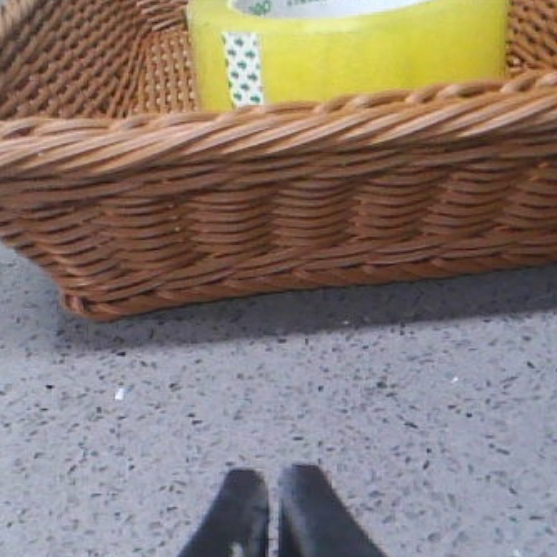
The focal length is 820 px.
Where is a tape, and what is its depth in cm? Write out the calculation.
Pixel: (349, 32)
Edges: (190, 44), (507, 15)
Size in pixels = sqrt((507 - 190)**2 + (44 - 15)**2) = 318 px
True size ~ 10.4 cm
Depth = focal length * true size / size in pixels = 820 * 10.4 / 318 = 26.8 cm
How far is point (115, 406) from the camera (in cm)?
21.4
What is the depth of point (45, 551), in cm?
17.7
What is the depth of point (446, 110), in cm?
18.2
